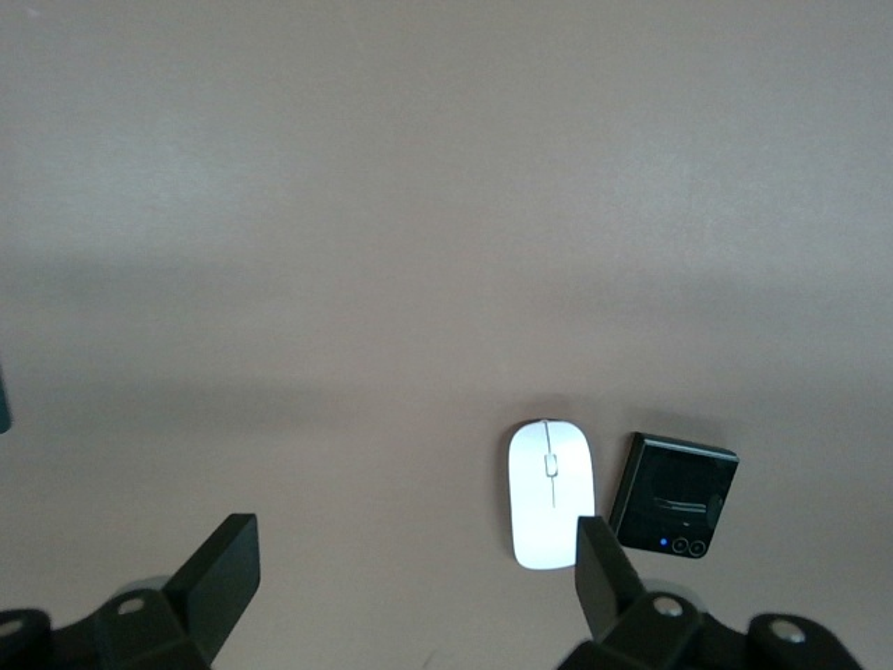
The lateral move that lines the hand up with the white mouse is 77 mm to the right.
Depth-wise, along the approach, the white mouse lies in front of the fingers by 196 mm.
